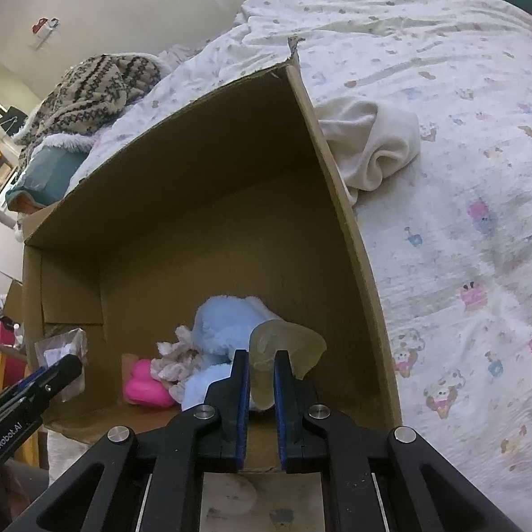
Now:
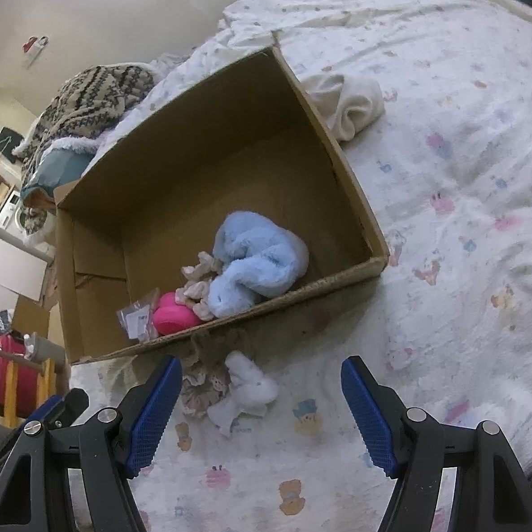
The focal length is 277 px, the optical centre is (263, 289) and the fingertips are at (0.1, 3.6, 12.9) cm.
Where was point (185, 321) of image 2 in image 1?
[158, 402]
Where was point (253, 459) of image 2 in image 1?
out of view
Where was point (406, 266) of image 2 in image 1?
[418, 381]
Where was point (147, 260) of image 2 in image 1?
[126, 307]
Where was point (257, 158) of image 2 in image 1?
[256, 206]
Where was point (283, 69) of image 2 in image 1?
[298, 99]
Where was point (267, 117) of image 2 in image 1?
[273, 155]
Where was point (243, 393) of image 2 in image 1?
[219, 502]
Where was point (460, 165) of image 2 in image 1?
[503, 248]
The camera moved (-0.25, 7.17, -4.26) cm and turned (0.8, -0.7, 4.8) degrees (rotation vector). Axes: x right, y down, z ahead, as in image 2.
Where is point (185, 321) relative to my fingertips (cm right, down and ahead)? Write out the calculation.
Match in image 1: (158, 402)
Lens distortion: too large to triangulate
Estimated depth ~ 24.6 cm
Right of the camera ~ -7.2 cm
Down from the camera ~ 3.0 cm
Offset = (right, down, depth) - fingertips = (-7.2, 3.0, 24.6) - (0.1, 3.6, 12.9) = (-7.3, -0.6, 11.7) cm
Would the fingertips close on that exact spot? no
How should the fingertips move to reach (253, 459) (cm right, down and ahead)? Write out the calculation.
Match in image 1: out of view, so can't triangulate
Estimated depth ~ 18.5 cm
Right of the camera ~ -0.8 cm
Down from the camera ~ 13.1 cm
Offset = (right, down, depth) - fingertips = (-0.8, 13.1, 18.5) - (0.1, 3.6, 12.9) = (-0.9, 9.5, 5.6) cm
Would the fingertips close on that exact spot? no
